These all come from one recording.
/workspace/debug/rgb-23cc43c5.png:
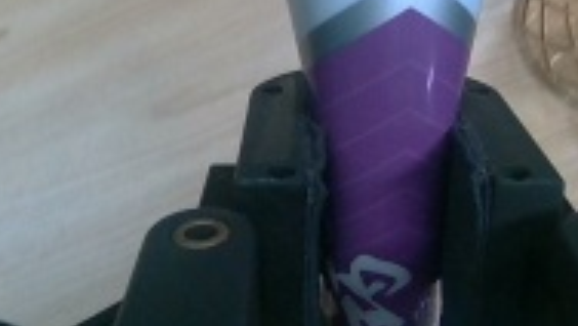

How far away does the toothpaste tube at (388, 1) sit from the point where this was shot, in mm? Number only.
73

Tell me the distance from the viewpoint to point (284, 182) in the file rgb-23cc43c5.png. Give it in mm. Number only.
75

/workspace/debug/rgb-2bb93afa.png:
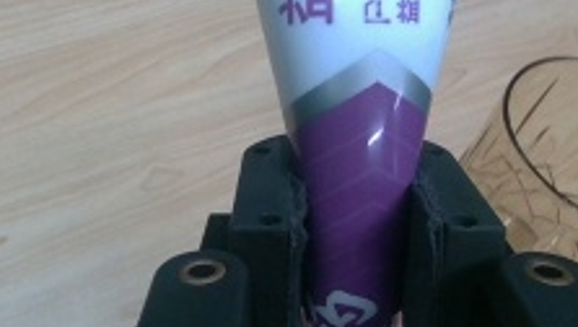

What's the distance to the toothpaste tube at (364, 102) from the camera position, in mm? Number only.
79

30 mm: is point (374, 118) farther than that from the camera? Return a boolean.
true

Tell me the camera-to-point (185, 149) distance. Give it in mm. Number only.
288

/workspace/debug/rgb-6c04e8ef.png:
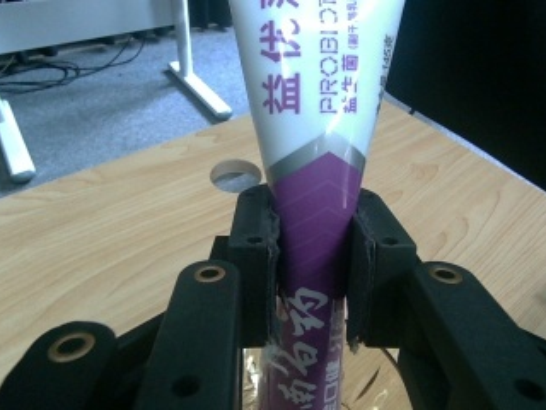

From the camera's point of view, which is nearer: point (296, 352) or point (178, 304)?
point (178, 304)

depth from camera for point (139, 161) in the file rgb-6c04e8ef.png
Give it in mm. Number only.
362

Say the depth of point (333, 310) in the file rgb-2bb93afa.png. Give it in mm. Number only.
89

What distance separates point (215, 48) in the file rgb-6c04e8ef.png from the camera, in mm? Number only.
1904

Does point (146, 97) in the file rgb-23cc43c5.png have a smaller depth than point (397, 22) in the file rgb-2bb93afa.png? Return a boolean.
false

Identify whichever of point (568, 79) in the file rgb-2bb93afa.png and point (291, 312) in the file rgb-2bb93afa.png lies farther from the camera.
point (568, 79) in the file rgb-2bb93afa.png

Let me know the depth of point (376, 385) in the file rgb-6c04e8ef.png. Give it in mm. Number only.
229

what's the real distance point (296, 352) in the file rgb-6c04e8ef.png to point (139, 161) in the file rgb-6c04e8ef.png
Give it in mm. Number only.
316

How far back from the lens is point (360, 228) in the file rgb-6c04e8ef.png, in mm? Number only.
81

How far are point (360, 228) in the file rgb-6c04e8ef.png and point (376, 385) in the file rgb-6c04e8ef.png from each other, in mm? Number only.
188

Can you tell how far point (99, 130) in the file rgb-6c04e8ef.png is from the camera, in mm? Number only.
1351

